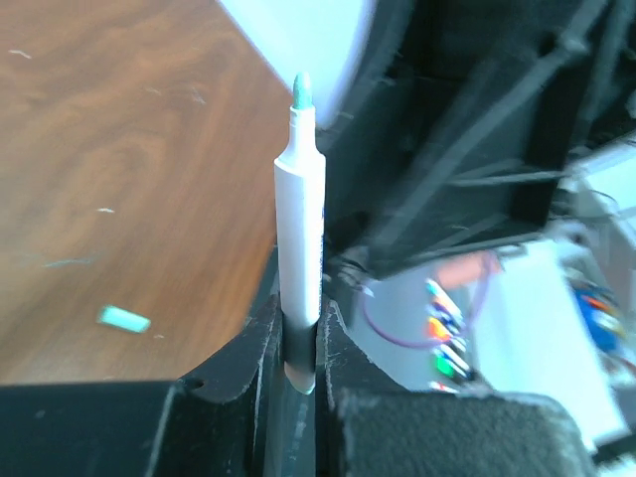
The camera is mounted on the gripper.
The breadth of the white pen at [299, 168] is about 1 centimetre.
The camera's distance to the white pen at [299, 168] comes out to 9 centimetres.
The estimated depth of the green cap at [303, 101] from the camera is 8 centimetres.
